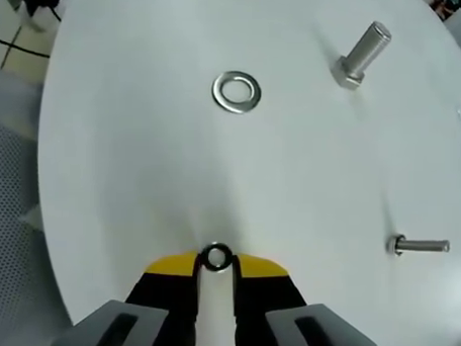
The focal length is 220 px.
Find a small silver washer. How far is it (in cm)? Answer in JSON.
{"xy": [239, 107], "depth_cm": 14.6}
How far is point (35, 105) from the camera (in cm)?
15.8
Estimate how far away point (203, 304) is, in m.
0.11
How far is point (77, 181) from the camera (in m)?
0.13
